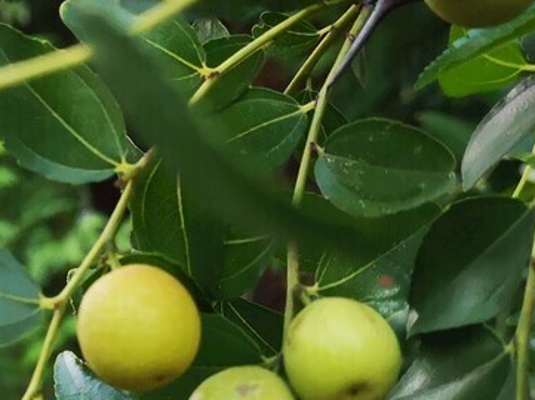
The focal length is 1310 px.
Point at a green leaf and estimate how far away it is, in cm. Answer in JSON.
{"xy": [193, 134], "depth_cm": 17.0}
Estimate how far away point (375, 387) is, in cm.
26.3
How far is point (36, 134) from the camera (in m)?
0.313
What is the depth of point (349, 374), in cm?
26.0
